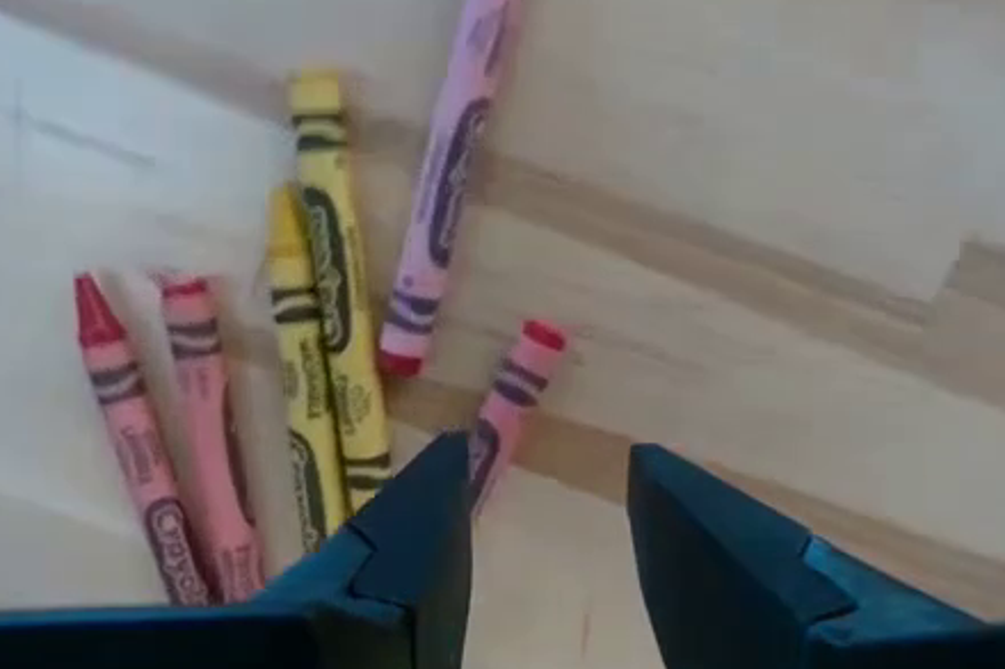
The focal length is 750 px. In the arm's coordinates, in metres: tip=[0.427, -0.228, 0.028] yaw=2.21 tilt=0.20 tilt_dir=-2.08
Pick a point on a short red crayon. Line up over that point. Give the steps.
Short red crayon: at (508, 400)
Going straight down, the gripper lands at: (567, 411)
Gap right in the picture ≈ -0.011 m
Gap up in the picture ≈ 0.003 m
Picture right, in the arm's axes = (cos(yaw), sin(yaw)) = (cos(2.21), sin(2.21)) = (-0.597, 0.803)
Picture up, in the arm's axes = (-sin(yaw), cos(yaw)) = (-0.803, -0.597)
Move = gap right × picture right + gap up × picture up = -0.011 × (-0.597, 0.803) + 0.003 × (-0.803, -0.597) = (0.004, -0.011) m
Target = tip + move = (0.427, -0.228) + (0.004, -0.011) = (0.431, -0.239) m
Distance to move = √(0.004² + (-0.011)²) = 0.012 m
Lined up to begin with (within 0.02 m)? 0.012 < 0.02, so yes
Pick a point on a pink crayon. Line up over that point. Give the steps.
Pink crayon: at (451, 149)
Going straight down, the gripper lands at: (567, 411)
Gap right in the picture ≈ -0.021 m
Gap up in the picture ≈ 0.047 m
Picture right, in the arm's axes = (cos(yaw), sin(yaw)) = (cos(2.21), sin(2.21)) = (-0.597, 0.803)
Picture up, in the arm's axes = (-sin(yaw), cos(yaw)) = (-0.803, -0.597)
Move = gap right × picture right + gap up × picture up = -0.021 × (-0.597, 0.803) + 0.047 × (-0.803, -0.597) = (-0.025, -0.045) m
Target = tip + move = (0.427, -0.228) + (-0.025, -0.045) = (0.402, -0.273) m
Distance to move = √((-0.025)² + (-0.045)²) = 0.051 m
Lined up to begin with (within 0.02 m)? 0.051 ≥ 0.02, so no
